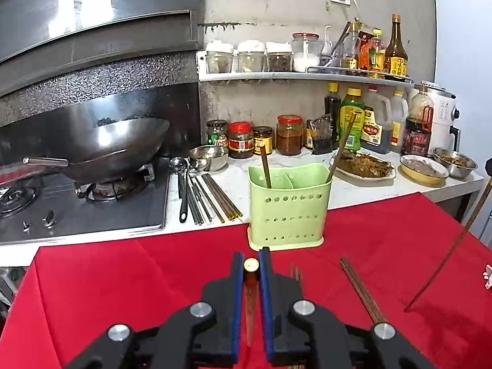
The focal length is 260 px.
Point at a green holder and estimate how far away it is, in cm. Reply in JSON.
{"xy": [289, 214], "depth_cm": 43.8}
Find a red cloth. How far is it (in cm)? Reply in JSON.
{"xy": [114, 292], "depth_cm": 37.1}
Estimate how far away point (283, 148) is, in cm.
89.1
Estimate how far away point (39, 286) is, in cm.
35.4
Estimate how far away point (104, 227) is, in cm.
52.1
